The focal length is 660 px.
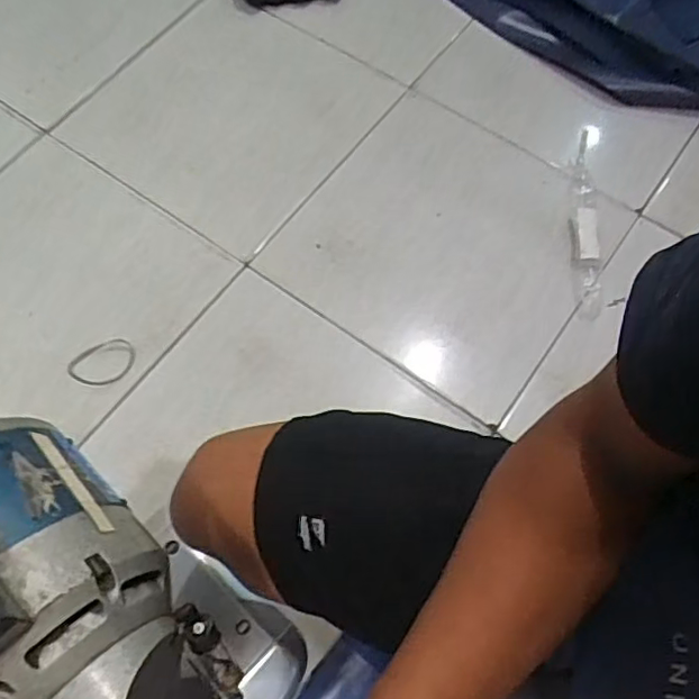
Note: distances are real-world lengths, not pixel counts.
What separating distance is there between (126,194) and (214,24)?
0.33 metres

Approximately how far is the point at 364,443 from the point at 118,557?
24.4 cm

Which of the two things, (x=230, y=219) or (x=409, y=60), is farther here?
(x=409, y=60)

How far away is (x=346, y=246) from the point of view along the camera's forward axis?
932 mm

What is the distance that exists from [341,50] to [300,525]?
81.3cm

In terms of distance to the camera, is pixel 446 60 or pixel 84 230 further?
pixel 446 60

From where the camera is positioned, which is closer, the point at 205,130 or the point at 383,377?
the point at 383,377

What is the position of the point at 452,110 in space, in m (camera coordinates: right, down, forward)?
(0.161, -0.373, 1.033)

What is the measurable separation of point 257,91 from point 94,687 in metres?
0.94

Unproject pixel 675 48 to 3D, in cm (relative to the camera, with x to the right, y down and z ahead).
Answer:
(52.3, -48.1, 105.9)

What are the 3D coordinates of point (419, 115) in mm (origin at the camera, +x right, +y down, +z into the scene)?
(110, -368, 1039)

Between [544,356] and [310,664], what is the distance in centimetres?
46.9

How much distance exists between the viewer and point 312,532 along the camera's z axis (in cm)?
50.4

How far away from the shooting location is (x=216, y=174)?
101.8 centimetres

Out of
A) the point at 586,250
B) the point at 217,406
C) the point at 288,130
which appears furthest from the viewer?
the point at 288,130

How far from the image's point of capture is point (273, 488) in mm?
522

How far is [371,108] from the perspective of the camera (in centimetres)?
104.4

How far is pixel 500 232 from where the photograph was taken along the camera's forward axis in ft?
3.12

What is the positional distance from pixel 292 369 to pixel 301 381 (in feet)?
0.07

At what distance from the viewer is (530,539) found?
35.5 cm

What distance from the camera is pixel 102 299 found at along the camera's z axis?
862 millimetres

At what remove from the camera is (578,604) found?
0.37m

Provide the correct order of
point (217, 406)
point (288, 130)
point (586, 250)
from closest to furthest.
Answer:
point (217, 406) < point (586, 250) < point (288, 130)
